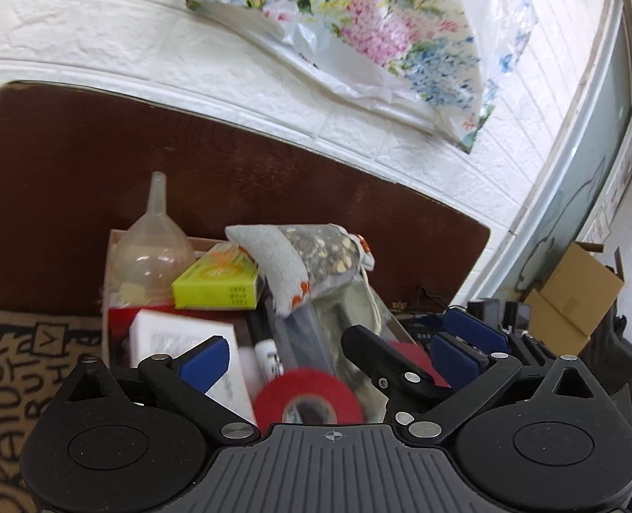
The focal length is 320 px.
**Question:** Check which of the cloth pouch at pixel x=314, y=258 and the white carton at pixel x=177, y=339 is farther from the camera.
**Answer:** cloth pouch

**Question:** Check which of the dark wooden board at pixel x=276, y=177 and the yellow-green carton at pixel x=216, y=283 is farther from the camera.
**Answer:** dark wooden board

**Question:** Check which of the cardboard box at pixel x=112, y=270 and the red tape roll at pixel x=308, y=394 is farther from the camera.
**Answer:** cardboard box

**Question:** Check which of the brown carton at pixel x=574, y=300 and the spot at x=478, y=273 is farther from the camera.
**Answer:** brown carton at pixel x=574, y=300

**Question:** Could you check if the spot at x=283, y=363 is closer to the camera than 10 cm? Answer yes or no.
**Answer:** no

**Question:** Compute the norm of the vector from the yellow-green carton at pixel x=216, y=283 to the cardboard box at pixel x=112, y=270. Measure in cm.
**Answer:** 9.9

